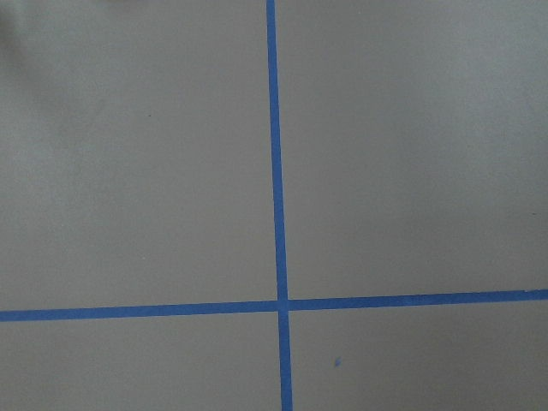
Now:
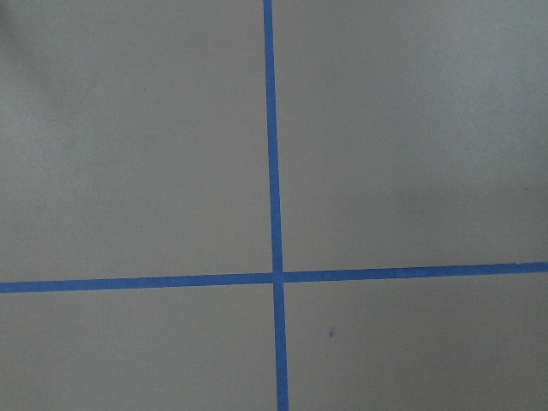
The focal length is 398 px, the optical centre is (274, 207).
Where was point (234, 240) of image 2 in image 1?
[238, 267]
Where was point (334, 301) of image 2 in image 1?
[339, 330]
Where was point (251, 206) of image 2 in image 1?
[255, 233]
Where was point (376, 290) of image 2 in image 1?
[382, 318]
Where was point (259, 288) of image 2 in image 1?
[264, 316]
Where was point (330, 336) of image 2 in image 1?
[336, 365]
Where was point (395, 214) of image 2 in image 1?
[400, 240]
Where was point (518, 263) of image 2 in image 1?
[526, 290]
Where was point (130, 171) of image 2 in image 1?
[135, 198]
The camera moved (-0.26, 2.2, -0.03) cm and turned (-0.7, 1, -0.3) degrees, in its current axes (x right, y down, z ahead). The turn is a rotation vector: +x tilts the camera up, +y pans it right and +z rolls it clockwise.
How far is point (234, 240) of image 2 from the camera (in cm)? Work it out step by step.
In image 1: (238, 267)
Lens distortion: small
Corrected for the turn = (238, 267) rotated by (0.7, -1, 0.3) degrees = (231, 262)
Disparity in y = 262 − 240 = 22 px
Pixels from centre = 262 − 207 = 55 px
Depth = (focal length × move down − pixels from centre × move ahead) / disparity = (398 × 2.2 − 55 × (-0.03)) / 22 = (875.6 − (-1.65)) / 22 = 877.25 / 22 = 39.9 cm
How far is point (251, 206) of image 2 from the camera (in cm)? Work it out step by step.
In image 1: (255, 233)
Lens distortion: small
Corrected for the turn = (255, 233) rotated by (0.7, -1, 0.3) degrees = (248, 228)
Disparity in y = 228 − 206 = 22 px
Pixels from centre = 228 − 207 = 21 px
Depth = (focal length × move down − pixels from centre × move ahead) / disparity = (398 × 2.2 − 21 × (-0.03)) / 22 = (875.6 − (-0.63)) / 22 = 876.23 / 22 = 39.8 cm
